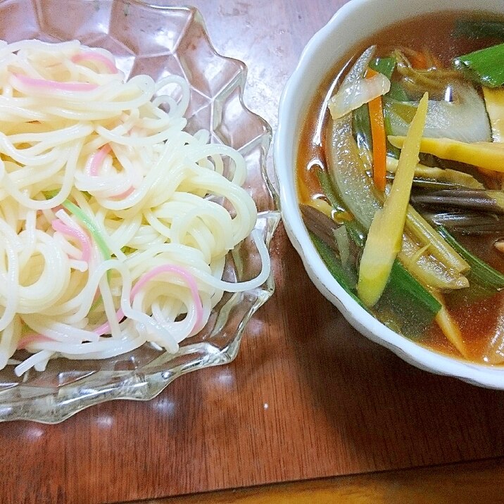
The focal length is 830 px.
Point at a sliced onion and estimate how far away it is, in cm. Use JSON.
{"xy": [448, 117], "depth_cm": 29.3}
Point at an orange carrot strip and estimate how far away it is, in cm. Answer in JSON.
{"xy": [377, 139], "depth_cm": 29.2}
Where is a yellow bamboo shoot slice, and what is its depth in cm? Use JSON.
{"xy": [391, 217], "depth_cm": 28.0}
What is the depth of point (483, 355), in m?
0.28
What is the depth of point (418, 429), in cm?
30.9
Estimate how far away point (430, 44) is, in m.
0.31
